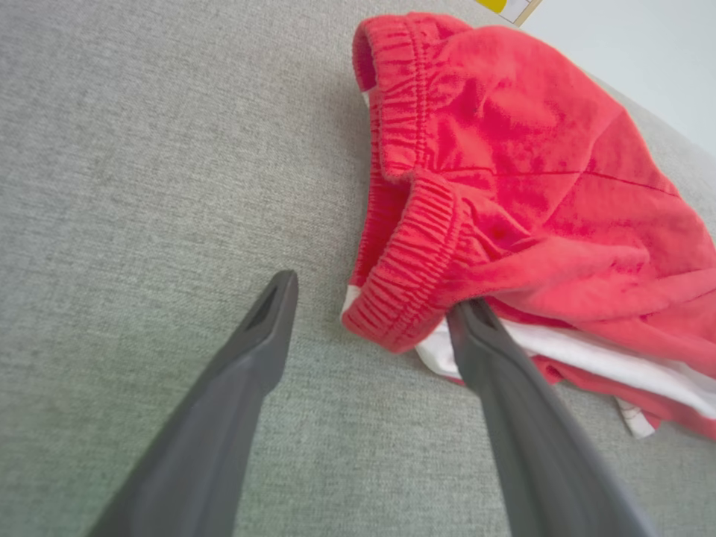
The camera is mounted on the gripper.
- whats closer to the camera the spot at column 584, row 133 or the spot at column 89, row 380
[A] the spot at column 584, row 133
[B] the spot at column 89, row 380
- B
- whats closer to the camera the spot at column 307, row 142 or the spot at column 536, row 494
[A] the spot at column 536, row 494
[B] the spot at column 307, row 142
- A
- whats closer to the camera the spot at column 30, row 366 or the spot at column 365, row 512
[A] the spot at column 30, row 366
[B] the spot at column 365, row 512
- A
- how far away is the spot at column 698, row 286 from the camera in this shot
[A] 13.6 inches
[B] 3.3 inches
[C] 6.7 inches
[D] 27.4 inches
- C
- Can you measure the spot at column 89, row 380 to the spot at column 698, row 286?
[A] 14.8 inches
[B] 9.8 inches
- B
